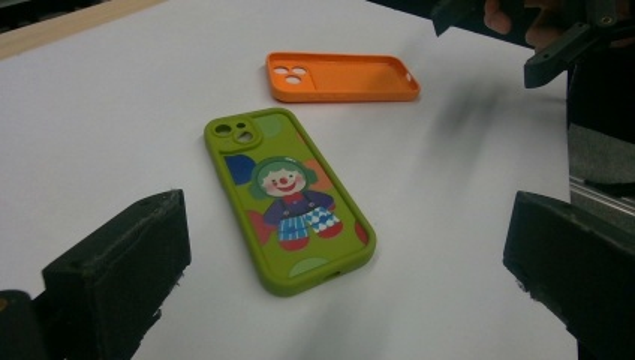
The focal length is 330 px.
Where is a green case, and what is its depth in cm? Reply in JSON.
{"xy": [307, 230], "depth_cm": 20.1}
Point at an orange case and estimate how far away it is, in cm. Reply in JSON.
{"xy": [312, 78], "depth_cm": 33.4}
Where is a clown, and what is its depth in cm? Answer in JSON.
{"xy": [300, 209], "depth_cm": 21.1}
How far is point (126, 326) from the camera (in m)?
0.062
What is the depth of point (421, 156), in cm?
27.8
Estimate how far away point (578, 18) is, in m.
0.212
